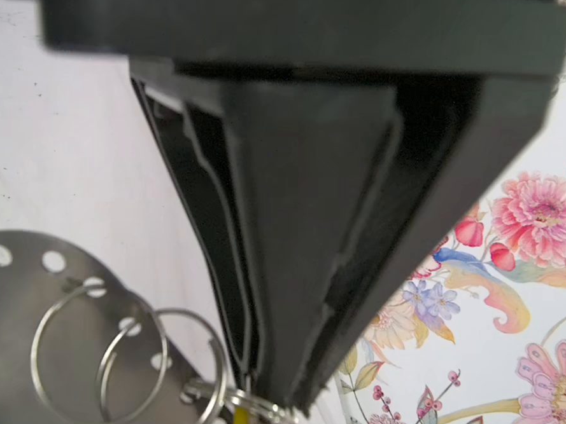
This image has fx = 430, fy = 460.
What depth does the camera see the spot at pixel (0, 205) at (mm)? 378 mm.
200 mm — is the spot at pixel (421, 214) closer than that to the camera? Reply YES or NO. YES.
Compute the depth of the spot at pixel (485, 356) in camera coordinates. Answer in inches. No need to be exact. 24 in.
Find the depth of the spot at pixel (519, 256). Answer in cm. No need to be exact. 61 cm.
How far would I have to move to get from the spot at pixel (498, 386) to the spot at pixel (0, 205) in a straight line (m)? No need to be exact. 0.64 m.
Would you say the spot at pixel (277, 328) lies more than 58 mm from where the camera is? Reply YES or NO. YES.
